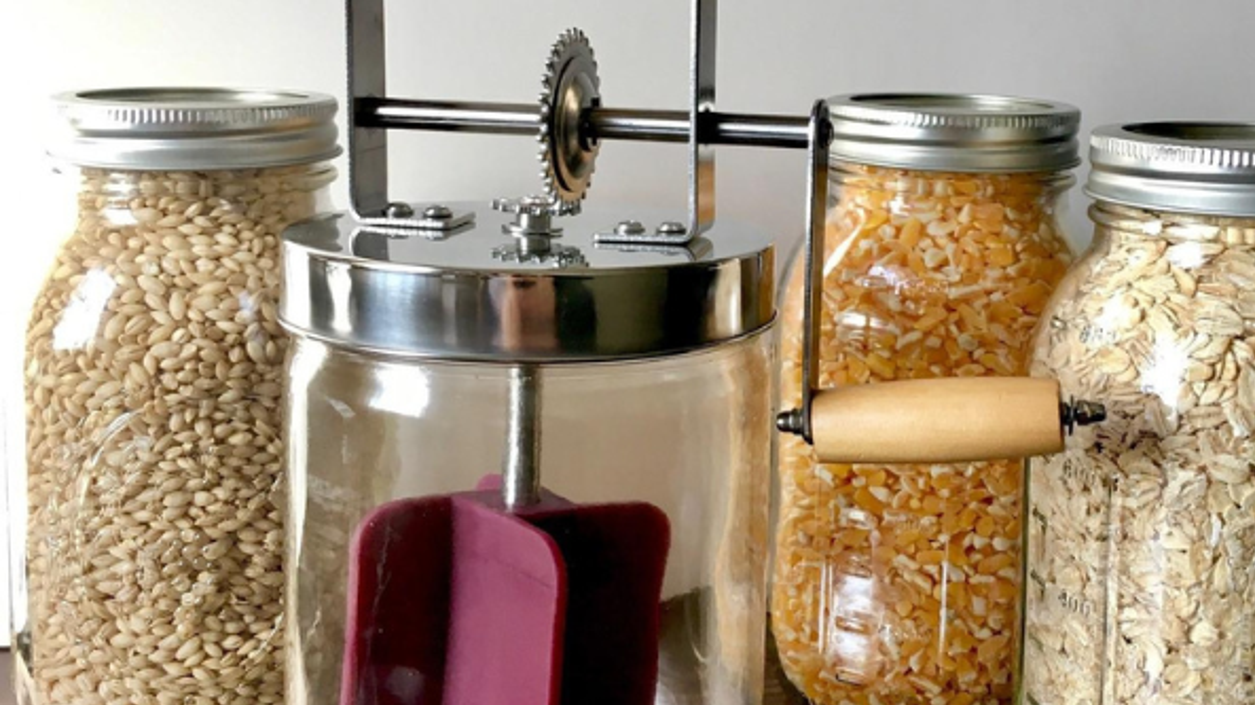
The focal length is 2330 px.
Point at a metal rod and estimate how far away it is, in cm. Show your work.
Pixel: (595, 123)
Edges: (354, 111), (807, 132)
Size in the image = sqrt((807 - 354)^2 + (132 - 111)^2) = 453 px
Actual size ≈ 13.6 cm
Distance = focal length * actual size / size in the image = 2330 * 13.6 / 453 = 70.0 cm
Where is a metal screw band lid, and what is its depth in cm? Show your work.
Pixel: (521, 293)
Edges: (284, 284), (771, 297)
Size in the image = sqrt((771 - 284)^2 + (297 - 284)^2) = 487 px
Actual size ≈ 13.1 cm
Distance = focal length * actual size / size in the image = 2330 * 13.1 / 487 = 62.7 cm
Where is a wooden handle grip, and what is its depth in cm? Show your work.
Pixel: (938, 420)
Edges: (813, 426), (1057, 416)
Size in the image = sqrt((1057 - 813)^2 + (426 - 416)^2) = 244 px
Actual size ≈ 7.0 cm
Distance = focal length * actual size / size in the image = 2330 * 7.0 / 244 = 66.8 cm
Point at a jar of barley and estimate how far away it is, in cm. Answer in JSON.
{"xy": [159, 445], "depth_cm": 70.9}
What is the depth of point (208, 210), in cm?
71.5
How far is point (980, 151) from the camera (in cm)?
73.9
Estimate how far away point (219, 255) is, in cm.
71.3
